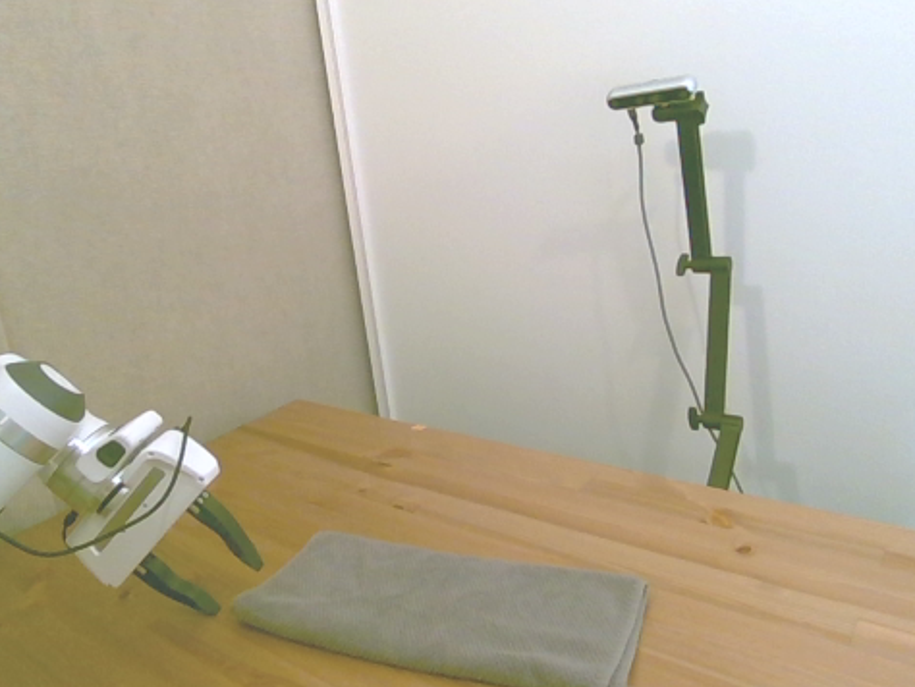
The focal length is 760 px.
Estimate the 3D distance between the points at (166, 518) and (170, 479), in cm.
4.7
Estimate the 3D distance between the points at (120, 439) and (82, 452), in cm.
5.1
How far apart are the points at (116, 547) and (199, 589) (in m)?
0.102
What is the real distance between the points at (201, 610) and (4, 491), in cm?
25.2
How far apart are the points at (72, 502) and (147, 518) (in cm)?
7.6
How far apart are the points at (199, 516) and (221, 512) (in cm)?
2.4
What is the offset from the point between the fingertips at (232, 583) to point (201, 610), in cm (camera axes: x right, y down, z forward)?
-3.5, 3.1, 0.4
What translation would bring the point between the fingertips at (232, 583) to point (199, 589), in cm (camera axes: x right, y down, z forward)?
-4.1, 1.3, 1.9
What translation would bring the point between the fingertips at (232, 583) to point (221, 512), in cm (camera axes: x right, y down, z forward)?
-0.9, -8.1, -1.6
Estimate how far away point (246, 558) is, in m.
0.798
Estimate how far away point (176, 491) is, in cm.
78.2
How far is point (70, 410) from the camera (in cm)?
72.2
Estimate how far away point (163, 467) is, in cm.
77.8
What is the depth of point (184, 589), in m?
0.830
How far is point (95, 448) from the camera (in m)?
0.776
